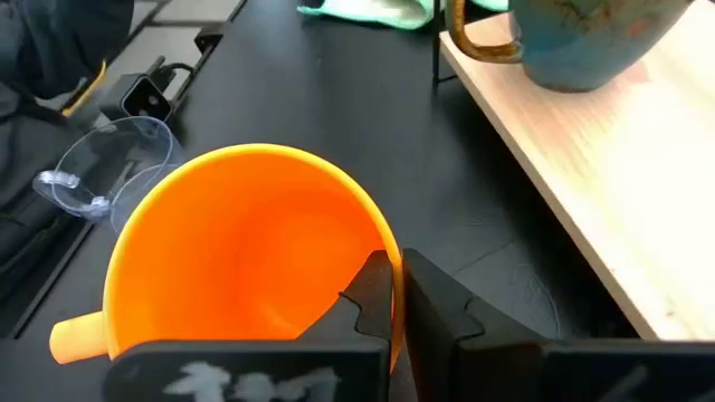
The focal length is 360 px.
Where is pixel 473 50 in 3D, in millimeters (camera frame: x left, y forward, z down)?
(-71, 223, -95)

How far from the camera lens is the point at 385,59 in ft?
1.22

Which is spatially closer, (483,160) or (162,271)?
(162,271)

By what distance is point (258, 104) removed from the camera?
0.36 m

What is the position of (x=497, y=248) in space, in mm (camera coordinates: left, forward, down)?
(-93, 241, 29)

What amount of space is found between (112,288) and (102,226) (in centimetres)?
24.8

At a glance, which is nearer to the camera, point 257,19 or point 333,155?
point 333,155

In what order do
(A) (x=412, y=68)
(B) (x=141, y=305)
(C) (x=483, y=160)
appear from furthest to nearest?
(A) (x=412, y=68) → (C) (x=483, y=160) → (B) (x=141, y=305)

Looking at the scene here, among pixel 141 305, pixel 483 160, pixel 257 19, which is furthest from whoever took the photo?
pixel 257 19

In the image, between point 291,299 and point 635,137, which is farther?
point 635,137

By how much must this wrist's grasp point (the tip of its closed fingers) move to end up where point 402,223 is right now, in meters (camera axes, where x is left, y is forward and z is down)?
(-0.022, 0.153, -0.004)

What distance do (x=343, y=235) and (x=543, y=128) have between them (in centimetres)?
16.6

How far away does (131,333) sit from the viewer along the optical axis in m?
0.10

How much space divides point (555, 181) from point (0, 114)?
2.441ft

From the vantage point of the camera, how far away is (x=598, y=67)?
0.22 meters

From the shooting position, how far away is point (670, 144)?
21.0 centimetres

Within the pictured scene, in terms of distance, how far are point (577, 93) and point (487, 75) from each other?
61mm

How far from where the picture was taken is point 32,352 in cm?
24.5

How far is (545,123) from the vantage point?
237 millimetres

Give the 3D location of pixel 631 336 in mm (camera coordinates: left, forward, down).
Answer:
(-152, 199, 74)

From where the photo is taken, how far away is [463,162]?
28.5 cm

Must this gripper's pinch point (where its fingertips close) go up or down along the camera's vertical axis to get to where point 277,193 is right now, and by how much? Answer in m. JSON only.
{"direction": "up", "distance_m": 0.022}

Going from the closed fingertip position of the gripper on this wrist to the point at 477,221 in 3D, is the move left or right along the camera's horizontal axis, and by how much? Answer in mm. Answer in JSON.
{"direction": "right", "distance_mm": 73}

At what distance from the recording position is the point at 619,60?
0.698 ft

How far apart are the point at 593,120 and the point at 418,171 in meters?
0.12

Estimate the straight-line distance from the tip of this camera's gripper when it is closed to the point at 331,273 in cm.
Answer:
4.5

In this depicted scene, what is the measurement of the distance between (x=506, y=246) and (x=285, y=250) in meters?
0.16
